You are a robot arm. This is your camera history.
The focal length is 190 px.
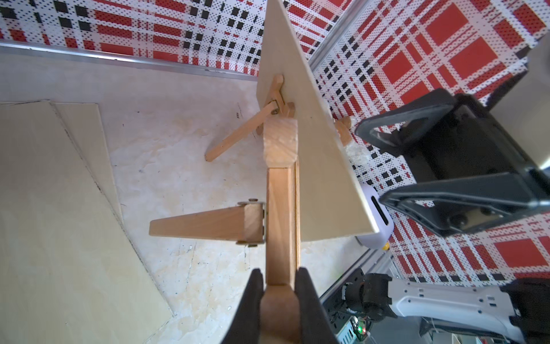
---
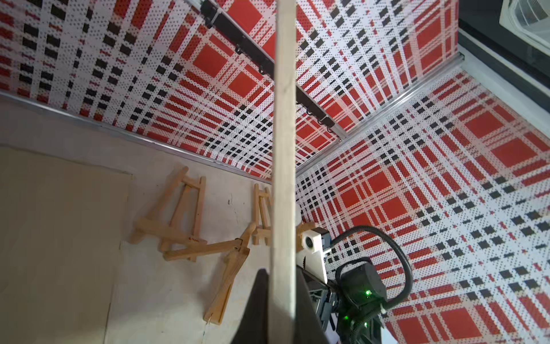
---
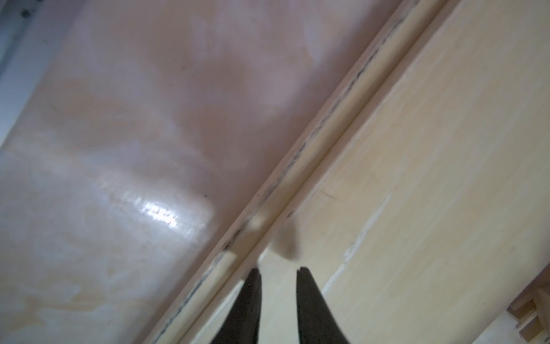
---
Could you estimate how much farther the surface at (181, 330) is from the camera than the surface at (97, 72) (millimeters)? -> Roughly 35 mm
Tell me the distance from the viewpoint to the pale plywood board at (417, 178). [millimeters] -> Roughly 116 mm
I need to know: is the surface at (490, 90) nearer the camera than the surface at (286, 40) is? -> No
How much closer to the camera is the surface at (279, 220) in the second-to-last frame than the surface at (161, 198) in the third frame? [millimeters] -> 29 mm
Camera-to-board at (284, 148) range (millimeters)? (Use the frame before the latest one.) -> Roughly 71 mm
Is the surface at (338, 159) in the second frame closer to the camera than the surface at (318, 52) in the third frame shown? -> No
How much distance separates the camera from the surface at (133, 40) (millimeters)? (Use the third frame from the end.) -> Roughly 516 mm
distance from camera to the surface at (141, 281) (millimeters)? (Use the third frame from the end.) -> Roughly 341 mm
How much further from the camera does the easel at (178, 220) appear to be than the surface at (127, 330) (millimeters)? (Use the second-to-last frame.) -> Roughly 188 mm
